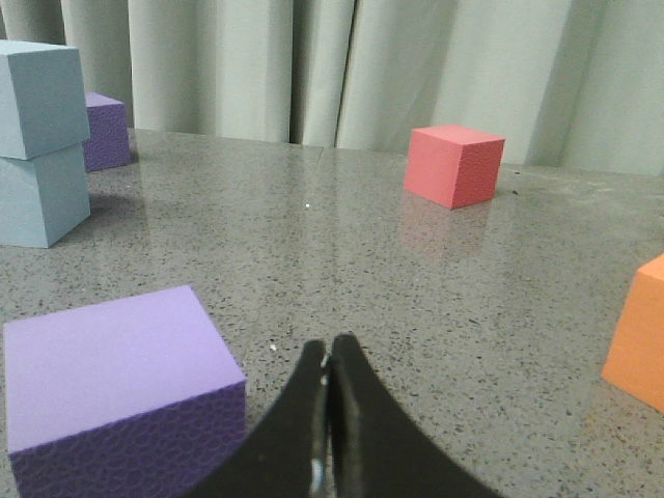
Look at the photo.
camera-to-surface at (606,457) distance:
21.3 cm
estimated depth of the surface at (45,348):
15.8 cm
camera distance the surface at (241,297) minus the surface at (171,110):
-34.4 cm
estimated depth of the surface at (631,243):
42.1 cm
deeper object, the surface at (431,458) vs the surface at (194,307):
the surface at (194,307)
